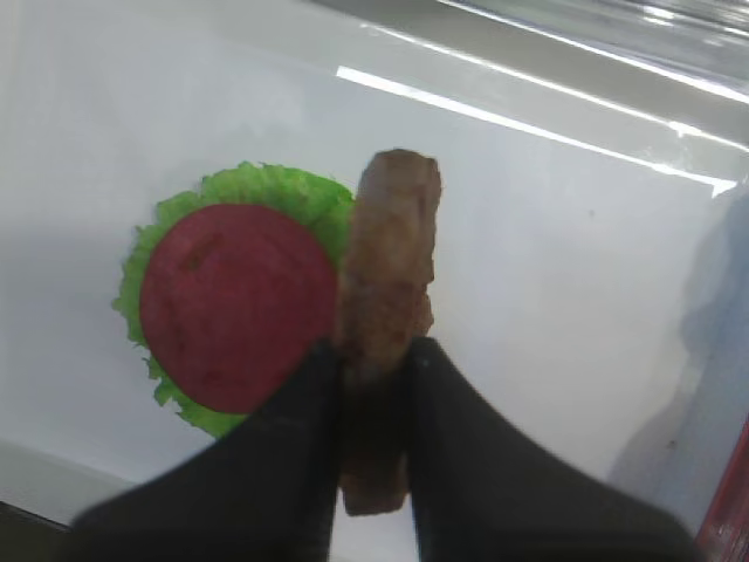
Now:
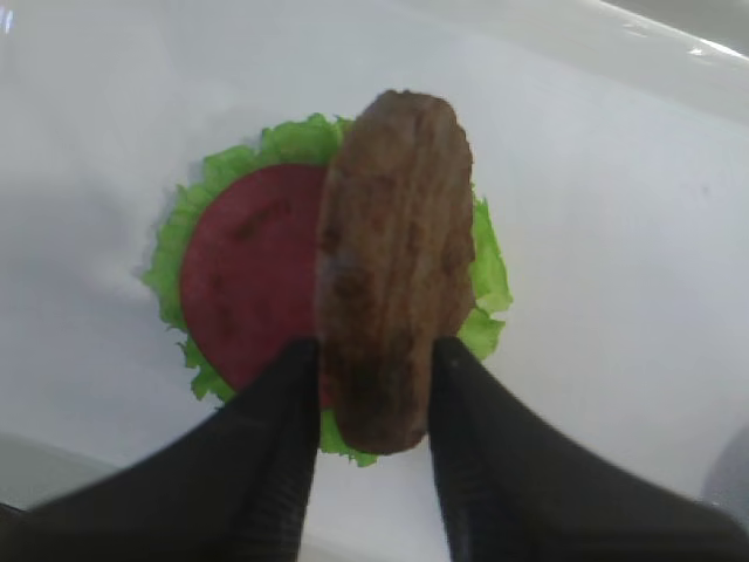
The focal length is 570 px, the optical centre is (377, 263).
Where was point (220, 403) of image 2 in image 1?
[180, 408]
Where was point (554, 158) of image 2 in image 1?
[459, 187]
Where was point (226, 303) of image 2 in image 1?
[178, 323]
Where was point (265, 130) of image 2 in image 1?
[205, 177]
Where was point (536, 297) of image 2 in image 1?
[452, 307]
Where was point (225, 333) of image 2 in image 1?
[178, 348]
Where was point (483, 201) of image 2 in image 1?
hidden
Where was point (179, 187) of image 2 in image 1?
[137, 227]
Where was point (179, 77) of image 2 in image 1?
[139, 135]
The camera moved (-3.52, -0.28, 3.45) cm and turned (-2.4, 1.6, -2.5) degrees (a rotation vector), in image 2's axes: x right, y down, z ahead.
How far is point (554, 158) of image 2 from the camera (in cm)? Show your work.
Match in image 1: (459, 187)
Lens distortion: small
Corrected for the turn = (459, 187) rotated by (2.4, -1.6, 2.5) degrees = (447, 166)
Disparity in x = 447 - 554 = -107 px
Pixels from centre = 447 - 377 = 70 px
Depth = (focal length * move right - pixels from centre * move ahead) / disparity = (570 * (-3.52) - 70 * 3.45) / (-107) = (-2006.4 - 241.5) / (-107) = -2247.9 / (-107) = 21.0 cm
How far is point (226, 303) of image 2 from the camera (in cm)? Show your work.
Match in image 1: (178, 323)
Lens distortion: small
Corrected for the turn = (178, 323) rotated by (2.4, -1.6, 2.5) degrees = (159, 290)
Disparity in x = 159 - 226 = -67 px
Pixels from centre = 159 - 377 = -218 px
Depth = (focal length * move right - pixels from centre * move ahead) / disparity = (570 * (-3.52) - (-218) * 3.45) / (-67) = (-2006.4 - (-752.1)) / (-67) = -1254.3 / (-67) = 18.7 cm
